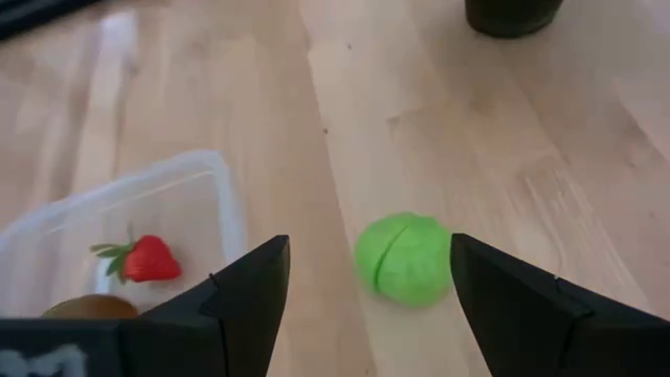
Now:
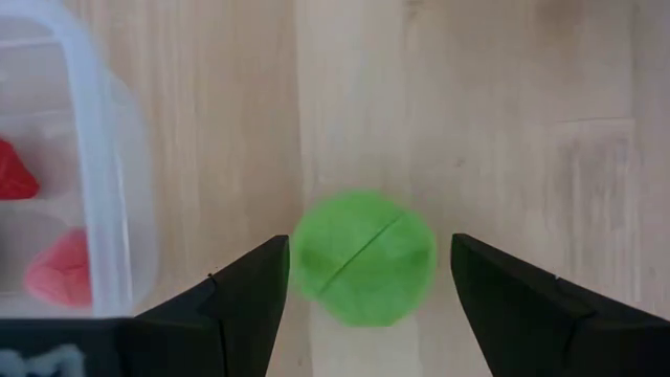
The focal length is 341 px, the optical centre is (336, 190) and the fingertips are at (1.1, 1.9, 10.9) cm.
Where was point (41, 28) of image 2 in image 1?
[202, 168]
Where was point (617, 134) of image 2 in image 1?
[547, 156]
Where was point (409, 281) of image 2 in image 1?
[431, 268]
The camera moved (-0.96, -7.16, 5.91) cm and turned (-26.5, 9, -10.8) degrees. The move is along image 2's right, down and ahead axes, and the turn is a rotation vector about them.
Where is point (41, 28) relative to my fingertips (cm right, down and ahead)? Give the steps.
Same point in image 1: (202, 168)
Lens distortion: small
With the camera's turn undone = (202, 168) rotated by (26.5, -9, 10.8) degrees = (128, -59)
Disparity in x = 128 - 41 = 87 px
Pixels from centre = 128 - 336 = -208 px
Depth = (focal length * move right - pixels from centre * move ahead) / disparity = (341 * (-0.96) - (-208) * 5.91) / 87 = (-327.36 - (-1229.28)) / 87 = 901.92 / 87 = 10.4 cm
Right of the camera = (x - centre x) * depth / focal length = (41 - 336) * 10.4 / 341 = -9.0 cm
Down from the camera = (y - centre y) * depth / focal length = (28 - 190) * 10.4 / 341 = -4.9 cm
From the fingertips = (right, down, depth) - fingertips = (-9.0, -4.9, 10.4) - (1.1, 1.9, 10.9) = (-10.1, -6.8, -0.5) cm
Between the fingers? no
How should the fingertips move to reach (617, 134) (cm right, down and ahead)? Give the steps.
Same point in image 1: (547, 156)
Lens distortion: small
With the camera's turn undone = (547, 156) rotated by (26.5, -9, 10.8) degrees = (519, 29)
Disparity in y = 29 - 134 = -105 px
Pixels from centre = 29 - 190 = -161 px
Depth = (focal length * move down - pixels from centre * move ahead) / disparity = (341 * (-7.16) - (-161) * 5.91) / (-105) = (-2441.56 - (-951.51)) / (-105) = -1490.05 / (-105) = 14.2 cm
Right of the camera = (x - centre x) * depth / focal length = (617 - 336) * 14.2 / 341 = 11.7 cm
Down from the camera = (y - centre y) * depth / focal length = (134 - 190) * 14.2 / 341 = -2.3 cm
From the fingertips = (right, down, depth) - fingertips = (11.7, -2.3, 14.2) - (1.1, 1.9, 10.9) = (10.6, -4.2, 3.3) cm
Between the fingers? no
